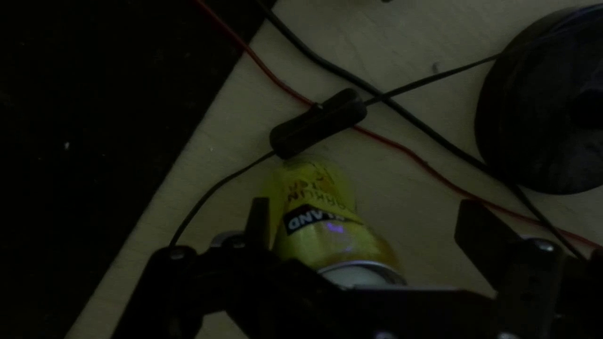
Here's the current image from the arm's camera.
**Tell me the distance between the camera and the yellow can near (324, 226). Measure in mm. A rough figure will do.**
150 millimetres.

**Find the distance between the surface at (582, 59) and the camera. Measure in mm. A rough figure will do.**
212 millimetres.

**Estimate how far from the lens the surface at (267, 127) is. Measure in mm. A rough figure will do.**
230 millimetres.

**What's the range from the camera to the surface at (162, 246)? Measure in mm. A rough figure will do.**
256 millimetres.

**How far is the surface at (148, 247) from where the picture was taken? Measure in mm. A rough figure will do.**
255 millimetres.

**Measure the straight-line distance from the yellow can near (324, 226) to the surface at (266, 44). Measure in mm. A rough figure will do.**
123 millimetres.

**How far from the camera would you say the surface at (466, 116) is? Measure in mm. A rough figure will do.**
238 millimetres.

